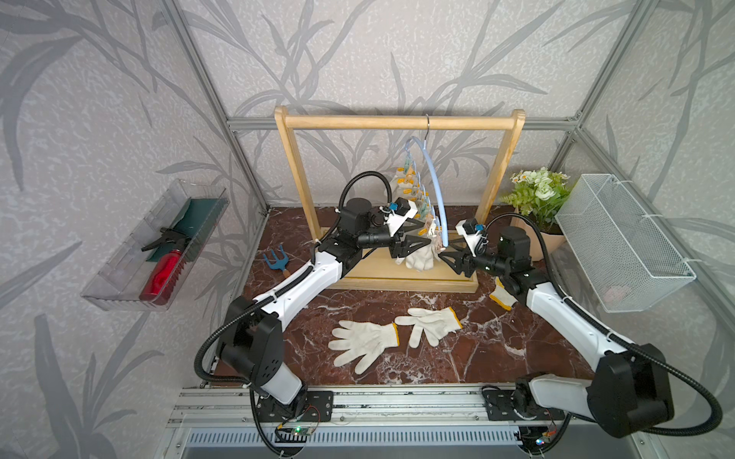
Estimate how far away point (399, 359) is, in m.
0.832
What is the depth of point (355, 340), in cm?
85.8
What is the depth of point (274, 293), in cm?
47.2
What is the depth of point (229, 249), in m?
1.017
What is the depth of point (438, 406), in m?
0.764
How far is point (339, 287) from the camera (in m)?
0.965
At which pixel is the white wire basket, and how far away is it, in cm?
(624, 257), 64.8 cm
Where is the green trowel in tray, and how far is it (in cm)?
(196, 217), 77.1 cm
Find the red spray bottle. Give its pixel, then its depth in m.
(161, 279), 0.601 m
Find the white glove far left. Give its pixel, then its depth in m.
(368, 342), 0.855 m
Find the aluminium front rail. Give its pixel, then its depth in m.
(397, 407), 0.764 m
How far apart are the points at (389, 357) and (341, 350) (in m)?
0.146
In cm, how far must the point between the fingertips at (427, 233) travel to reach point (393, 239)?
10.6
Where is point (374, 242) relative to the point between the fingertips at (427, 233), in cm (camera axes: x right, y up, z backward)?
-13.4, -1.9, 5.3
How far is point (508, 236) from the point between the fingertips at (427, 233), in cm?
19.1
